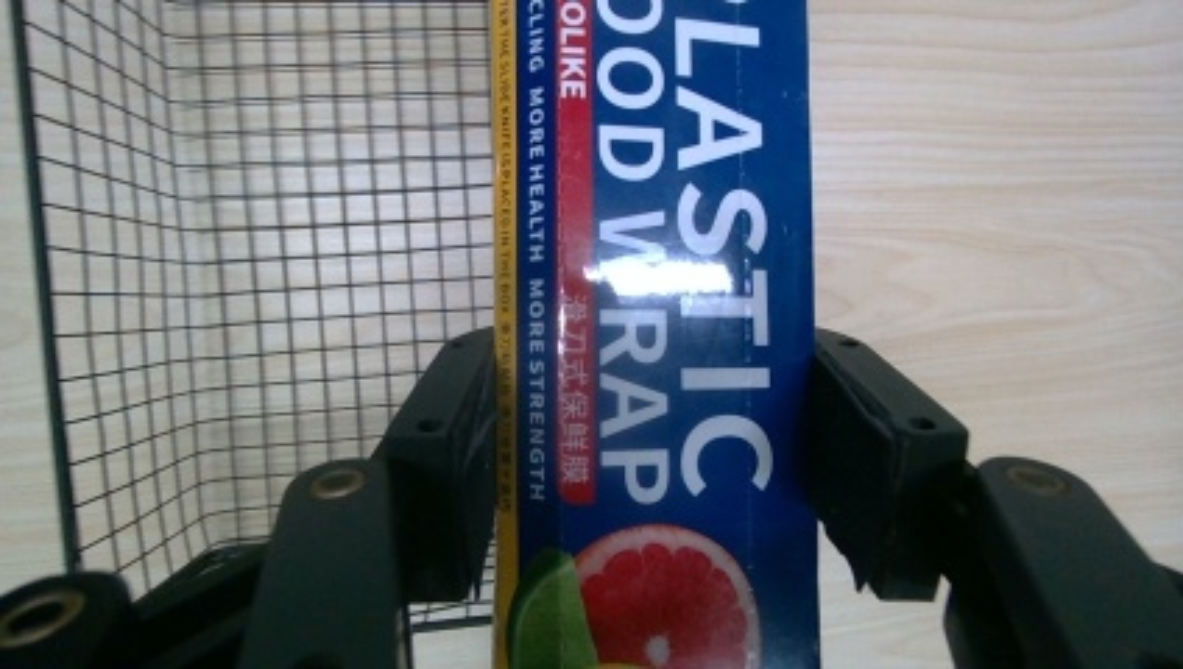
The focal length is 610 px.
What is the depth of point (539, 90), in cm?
8.8
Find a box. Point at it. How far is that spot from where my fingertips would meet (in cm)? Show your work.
Where the fingertips would meet: at (643, 375), depth ≈ 11.4 cm
Box: at (659, 528), depth ≈ 8.5 cm
Forward = object depth - fingertip depth = 8.5 - 11.4 = -2.9 cm
Right of the fingertips ≈ 0.0 cm
Down from the fingertips ≈ 2.0 cm
Distance = √(forward² + right² + down²) = √((-2.9)² + 0.0² + 2.0²) = 3.5 cm
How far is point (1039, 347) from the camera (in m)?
0.289
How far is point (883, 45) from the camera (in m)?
0.271
